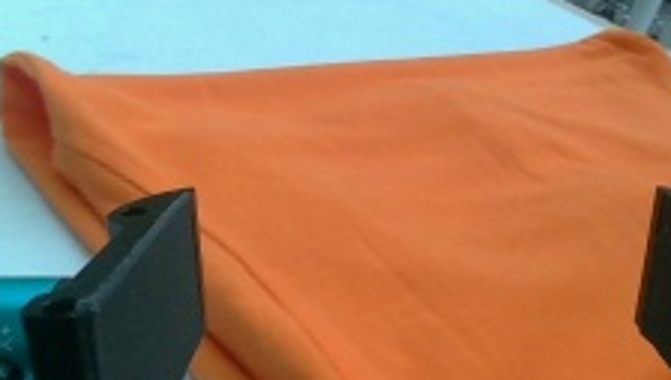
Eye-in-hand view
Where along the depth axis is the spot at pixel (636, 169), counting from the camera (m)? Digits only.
0.350
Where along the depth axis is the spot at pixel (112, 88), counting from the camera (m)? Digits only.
0.273
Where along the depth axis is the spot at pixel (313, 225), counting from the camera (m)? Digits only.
0.236
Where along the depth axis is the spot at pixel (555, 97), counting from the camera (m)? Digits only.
0.410
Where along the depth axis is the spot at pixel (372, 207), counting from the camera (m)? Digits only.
0.260
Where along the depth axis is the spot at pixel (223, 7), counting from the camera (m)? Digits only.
0.434
